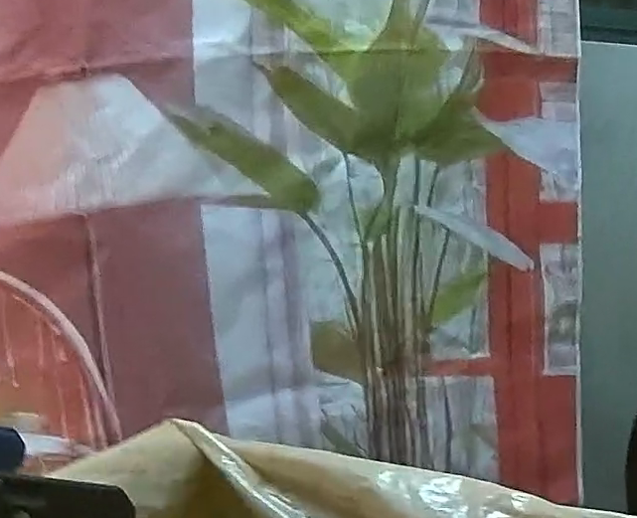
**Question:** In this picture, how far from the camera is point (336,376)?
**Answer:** 72.5 cm

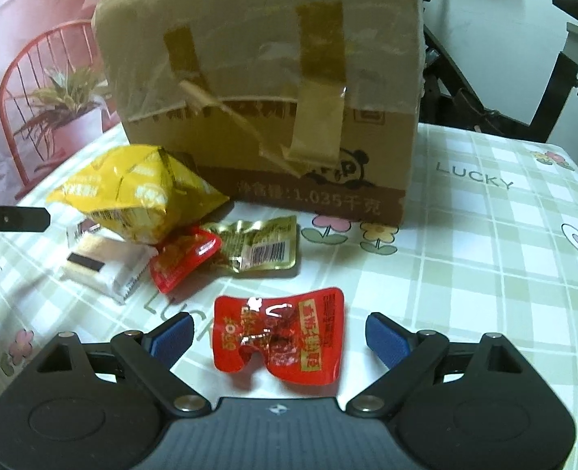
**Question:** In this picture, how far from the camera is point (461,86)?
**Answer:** 68.9 cm

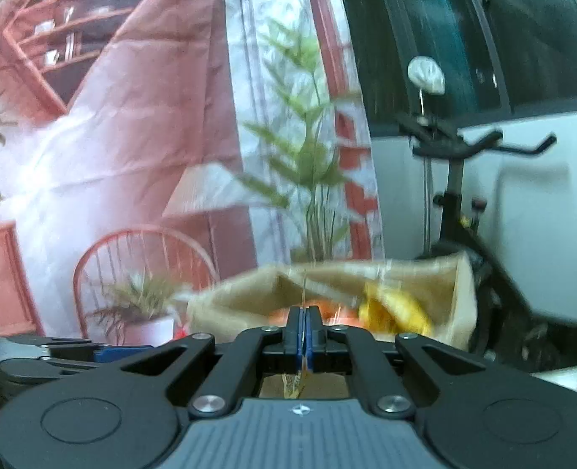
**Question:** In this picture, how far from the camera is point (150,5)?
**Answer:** 63.2 cm

